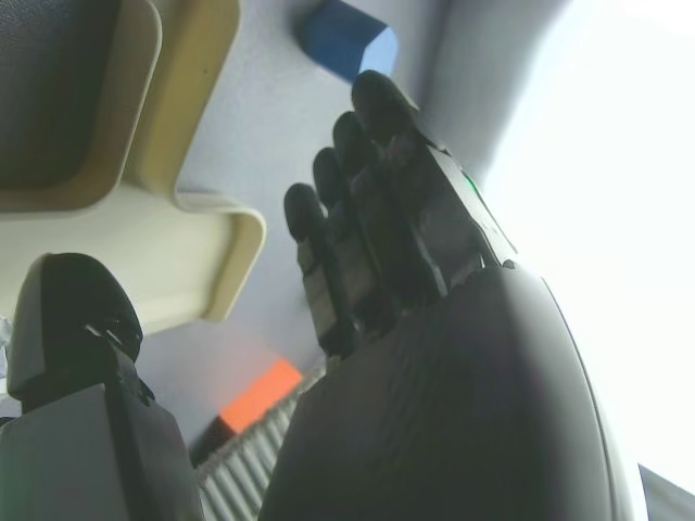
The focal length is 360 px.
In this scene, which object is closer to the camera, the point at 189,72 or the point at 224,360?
the point at 189,72

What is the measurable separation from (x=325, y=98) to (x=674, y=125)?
0.846ft

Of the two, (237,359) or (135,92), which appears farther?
(237,359)

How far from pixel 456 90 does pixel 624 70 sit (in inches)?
5.19

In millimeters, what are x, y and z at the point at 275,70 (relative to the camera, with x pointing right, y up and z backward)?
(-49, 105, -181)

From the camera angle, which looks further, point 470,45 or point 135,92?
point 470,45

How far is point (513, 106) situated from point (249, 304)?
290mm

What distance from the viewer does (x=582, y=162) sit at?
0.325 m

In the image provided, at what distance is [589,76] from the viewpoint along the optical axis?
0.268 m

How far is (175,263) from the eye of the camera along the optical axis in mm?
205

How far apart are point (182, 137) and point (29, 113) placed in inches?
1.79

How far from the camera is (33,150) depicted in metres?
0.116

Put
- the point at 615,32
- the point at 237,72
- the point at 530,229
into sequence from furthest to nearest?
1. the point at 530,229
2. the point at 615,32
3. the point at 237,72

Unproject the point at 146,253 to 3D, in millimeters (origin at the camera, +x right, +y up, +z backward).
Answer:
(-116, 12, -183)

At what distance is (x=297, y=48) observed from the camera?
0.603 feet

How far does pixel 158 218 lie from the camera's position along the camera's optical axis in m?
0.176

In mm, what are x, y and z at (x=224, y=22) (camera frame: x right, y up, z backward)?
(-52, 90, -125)

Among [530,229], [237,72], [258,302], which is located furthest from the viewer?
[530,229]

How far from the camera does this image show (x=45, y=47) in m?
0.103

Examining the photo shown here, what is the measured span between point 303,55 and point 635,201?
1.024ft

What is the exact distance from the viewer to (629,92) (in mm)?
262

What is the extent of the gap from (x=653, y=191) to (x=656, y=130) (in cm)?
5.9

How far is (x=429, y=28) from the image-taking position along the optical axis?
10.88 inches
